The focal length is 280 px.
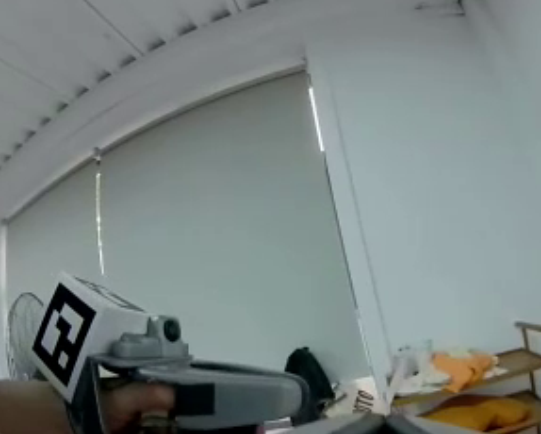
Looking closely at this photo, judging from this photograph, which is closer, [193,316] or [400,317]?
[400,317]

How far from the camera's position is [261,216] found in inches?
66.54

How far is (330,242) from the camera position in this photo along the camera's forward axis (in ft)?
4.90

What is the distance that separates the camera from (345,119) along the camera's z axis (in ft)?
5.08

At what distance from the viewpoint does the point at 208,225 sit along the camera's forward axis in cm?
181.6

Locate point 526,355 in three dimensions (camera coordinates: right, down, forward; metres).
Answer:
(1.015, 0.556, 0.752)

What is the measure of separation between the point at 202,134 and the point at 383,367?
1.78 meters

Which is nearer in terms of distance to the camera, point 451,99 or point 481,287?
point 481,287

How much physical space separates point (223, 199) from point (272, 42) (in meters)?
1.05

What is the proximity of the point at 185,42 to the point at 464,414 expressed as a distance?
2.72m

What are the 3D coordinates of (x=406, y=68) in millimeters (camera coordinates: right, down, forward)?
(711, -900, 1496)

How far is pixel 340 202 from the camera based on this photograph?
4.701 ft

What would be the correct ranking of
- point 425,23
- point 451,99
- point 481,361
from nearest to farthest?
point 481,361 < point 451,99 < point 425,23

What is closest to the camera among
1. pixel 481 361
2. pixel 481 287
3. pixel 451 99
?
pixel 481 361

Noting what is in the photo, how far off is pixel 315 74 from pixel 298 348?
157.6cm

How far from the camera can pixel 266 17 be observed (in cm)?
189.6

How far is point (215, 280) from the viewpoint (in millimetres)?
1714

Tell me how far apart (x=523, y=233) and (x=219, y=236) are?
1667mm

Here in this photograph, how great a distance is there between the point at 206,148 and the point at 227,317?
1059mm

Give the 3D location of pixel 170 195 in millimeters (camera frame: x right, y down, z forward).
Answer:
(-649, -147, 1989)

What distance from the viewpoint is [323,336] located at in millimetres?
1400

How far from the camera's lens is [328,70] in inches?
66.11
